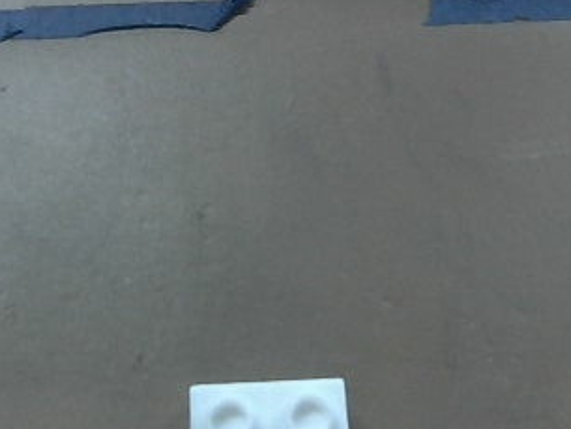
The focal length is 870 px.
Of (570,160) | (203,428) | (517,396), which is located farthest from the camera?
(570,160)

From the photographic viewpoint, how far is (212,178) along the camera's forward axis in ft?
0.709

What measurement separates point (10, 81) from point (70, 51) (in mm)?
17

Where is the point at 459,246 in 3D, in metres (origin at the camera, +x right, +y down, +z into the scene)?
(0.043, 0.008, 0.213)

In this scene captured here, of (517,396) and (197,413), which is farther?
(517,396)

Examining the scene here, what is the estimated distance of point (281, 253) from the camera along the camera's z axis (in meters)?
0.210

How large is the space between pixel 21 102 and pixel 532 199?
132mm

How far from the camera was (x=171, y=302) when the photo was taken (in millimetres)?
205

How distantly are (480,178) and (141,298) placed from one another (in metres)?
0.089

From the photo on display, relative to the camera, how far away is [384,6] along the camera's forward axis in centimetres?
23.6

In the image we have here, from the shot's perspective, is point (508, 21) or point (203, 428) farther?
point (508, 21)

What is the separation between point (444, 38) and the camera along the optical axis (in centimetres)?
23.3

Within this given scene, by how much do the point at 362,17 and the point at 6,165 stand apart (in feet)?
0.333

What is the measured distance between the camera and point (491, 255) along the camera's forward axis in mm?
212

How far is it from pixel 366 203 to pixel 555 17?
0.078 m

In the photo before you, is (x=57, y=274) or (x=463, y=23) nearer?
(x=57, y=274)

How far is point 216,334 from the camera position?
203 mm

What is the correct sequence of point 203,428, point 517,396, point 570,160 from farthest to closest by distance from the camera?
point 570,160
point 517,396
point 203,428

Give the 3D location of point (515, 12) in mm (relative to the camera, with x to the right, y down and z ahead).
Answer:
(64, -56, 237)

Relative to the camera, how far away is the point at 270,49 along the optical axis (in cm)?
23.0

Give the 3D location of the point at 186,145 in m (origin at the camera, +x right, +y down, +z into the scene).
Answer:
(-0.025, -0.018, 0.219)

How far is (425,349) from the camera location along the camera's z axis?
0.204 meters

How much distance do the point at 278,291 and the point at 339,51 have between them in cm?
6.8
